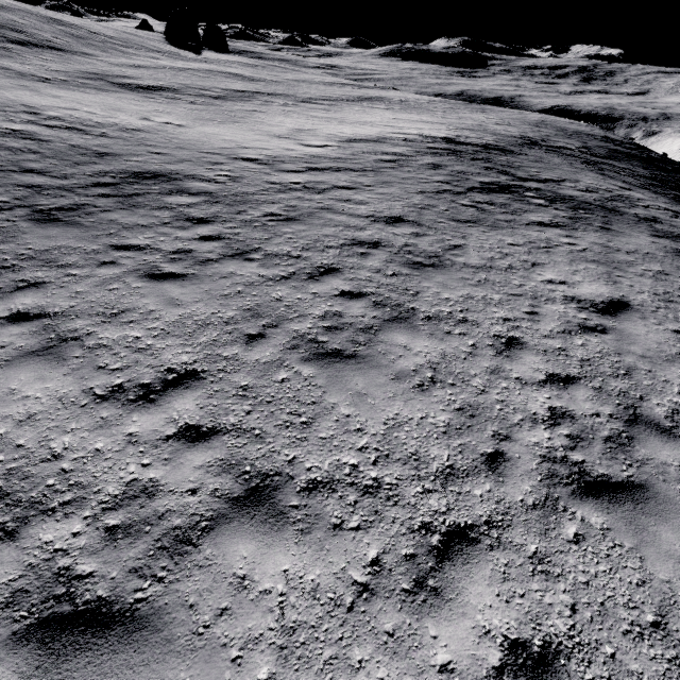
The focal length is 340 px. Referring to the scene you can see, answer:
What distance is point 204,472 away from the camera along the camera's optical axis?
13.2ft

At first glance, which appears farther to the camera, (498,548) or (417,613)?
(498,548)

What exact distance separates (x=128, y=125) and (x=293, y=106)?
15259 mm

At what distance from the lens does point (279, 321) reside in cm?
629

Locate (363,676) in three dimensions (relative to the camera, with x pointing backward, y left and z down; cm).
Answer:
(-281, -20, 278)

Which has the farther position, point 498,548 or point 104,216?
point 104,216

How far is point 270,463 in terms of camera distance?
4.17m

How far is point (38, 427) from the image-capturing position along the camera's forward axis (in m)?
4.25

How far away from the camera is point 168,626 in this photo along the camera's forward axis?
9.66ft

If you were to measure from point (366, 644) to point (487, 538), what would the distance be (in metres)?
1.66

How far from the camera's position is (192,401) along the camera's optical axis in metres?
4.76

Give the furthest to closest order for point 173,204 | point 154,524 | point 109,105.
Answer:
point 109,105, point 173,204, point 154,524

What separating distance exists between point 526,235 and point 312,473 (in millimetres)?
10742

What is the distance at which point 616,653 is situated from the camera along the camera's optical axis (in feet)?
10.1

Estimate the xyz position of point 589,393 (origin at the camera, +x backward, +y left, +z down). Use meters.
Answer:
(-5.60, -4.10, 0.88)

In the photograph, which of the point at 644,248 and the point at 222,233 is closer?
the point at 222,233

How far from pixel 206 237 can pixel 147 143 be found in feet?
31.5

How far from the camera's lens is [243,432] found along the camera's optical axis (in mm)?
4457

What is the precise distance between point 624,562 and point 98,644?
514 cm

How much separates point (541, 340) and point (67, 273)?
31.3 ft

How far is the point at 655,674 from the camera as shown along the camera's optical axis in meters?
2.99

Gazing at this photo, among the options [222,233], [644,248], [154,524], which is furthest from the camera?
[644,248]

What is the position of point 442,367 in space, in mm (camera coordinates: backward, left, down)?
(-5758, -1736, 459)
